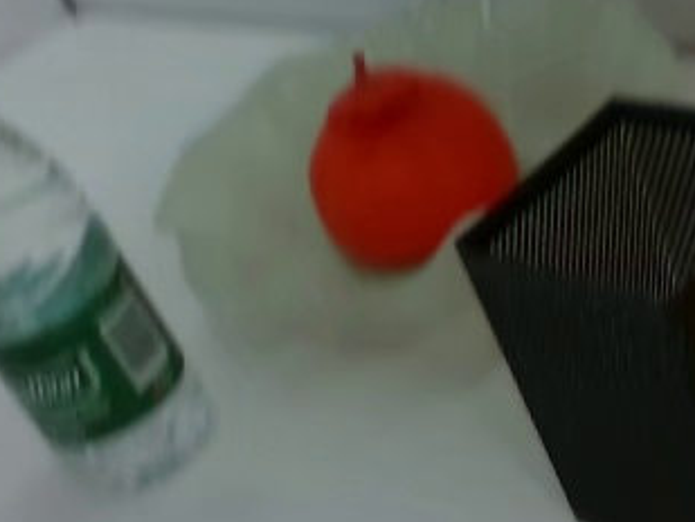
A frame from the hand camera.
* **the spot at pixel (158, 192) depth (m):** 0.71
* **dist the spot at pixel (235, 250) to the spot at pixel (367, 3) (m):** 0.26
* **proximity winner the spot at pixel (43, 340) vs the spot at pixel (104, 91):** spot at pixel (43, 340)
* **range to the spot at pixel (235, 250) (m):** 0.55
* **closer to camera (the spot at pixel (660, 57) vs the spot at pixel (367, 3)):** spot at pixel (660, 57)
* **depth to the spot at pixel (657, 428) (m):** 0.34
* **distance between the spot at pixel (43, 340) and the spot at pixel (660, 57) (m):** 0.26
